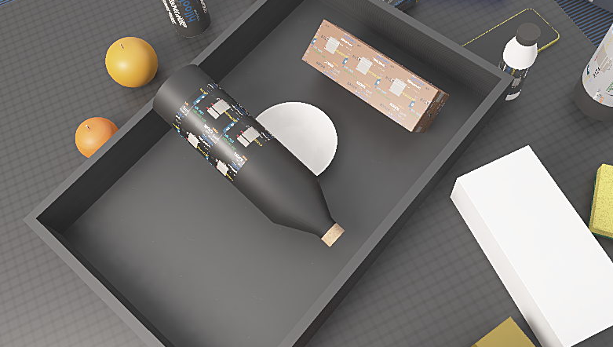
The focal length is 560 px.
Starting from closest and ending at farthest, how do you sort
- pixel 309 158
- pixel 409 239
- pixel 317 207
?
pixel 317 207 < pixel 409 239 < pixel 309 158

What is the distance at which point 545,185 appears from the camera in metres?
0.729

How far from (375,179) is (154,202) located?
0.336 meters

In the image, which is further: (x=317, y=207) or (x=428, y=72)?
(x=428, y=72)

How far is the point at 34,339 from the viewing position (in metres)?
0.780

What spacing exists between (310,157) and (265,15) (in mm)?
257

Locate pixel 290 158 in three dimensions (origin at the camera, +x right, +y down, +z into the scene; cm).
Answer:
(-2.1, -1.9, 74.6)

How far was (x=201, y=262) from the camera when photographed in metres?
0.800

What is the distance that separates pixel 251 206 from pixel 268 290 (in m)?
0.130

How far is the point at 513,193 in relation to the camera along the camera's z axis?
72.9 cm

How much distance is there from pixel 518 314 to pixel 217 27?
669mm

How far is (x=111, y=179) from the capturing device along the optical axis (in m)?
0.854

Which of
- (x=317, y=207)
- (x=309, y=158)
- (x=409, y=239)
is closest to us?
(x=317, y=207)

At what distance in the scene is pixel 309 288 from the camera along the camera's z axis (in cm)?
76.9

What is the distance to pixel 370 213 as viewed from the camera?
0.806 m

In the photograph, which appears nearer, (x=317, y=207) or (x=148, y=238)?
(x=317, y=207)

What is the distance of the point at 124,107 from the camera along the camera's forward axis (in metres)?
0.929

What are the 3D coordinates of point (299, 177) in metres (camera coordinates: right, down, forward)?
(-0.009, 0.005, 0.732)

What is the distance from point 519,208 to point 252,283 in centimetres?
37.4

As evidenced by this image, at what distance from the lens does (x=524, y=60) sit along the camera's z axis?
776 mm

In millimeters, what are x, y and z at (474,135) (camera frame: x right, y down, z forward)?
(247, -56, 817)

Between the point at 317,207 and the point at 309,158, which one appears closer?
the point at 317,207

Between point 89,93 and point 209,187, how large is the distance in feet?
0.939
